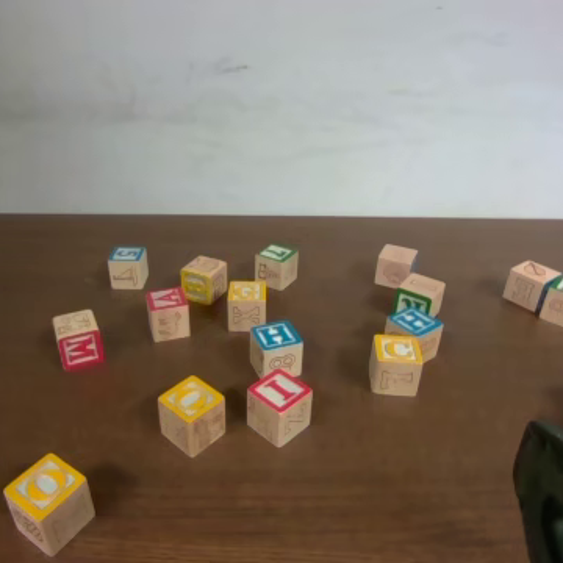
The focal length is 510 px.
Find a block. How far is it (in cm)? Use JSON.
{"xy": [49, 498], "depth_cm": 24.9}
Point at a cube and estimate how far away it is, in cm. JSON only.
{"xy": [191, 404], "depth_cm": 30.6}
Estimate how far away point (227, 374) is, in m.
0.376
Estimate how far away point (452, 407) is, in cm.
34.5
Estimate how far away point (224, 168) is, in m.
0.611
